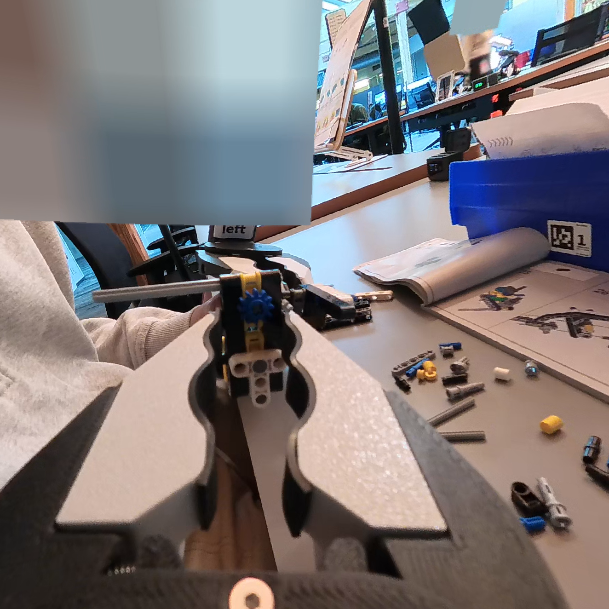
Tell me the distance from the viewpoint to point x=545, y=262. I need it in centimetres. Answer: Estimated at 40.0 cm.
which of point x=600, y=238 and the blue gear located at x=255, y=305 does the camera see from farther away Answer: Point x=600, y=238 is more distant.
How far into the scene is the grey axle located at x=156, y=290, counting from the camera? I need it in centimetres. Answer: About 15.9 cm.
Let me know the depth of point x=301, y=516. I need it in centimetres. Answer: 7.3 cm or so.
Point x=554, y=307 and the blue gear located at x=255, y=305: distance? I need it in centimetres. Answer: Roughly 28.0 cm in a straight line.
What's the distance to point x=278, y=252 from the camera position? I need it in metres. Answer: Close to 0.337 m.
